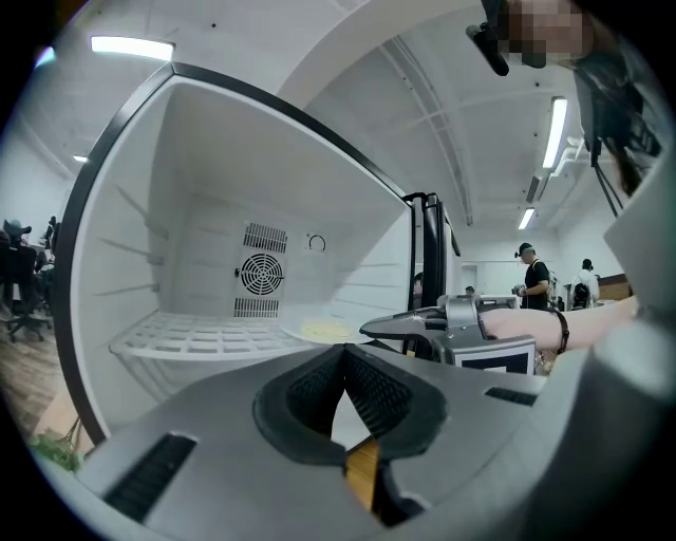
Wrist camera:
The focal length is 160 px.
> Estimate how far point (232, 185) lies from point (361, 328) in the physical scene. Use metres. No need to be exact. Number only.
0.29
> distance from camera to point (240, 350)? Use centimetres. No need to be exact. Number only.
13
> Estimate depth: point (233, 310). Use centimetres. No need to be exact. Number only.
26
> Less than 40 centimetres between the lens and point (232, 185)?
yes
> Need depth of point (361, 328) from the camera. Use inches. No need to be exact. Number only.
8
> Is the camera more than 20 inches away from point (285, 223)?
no
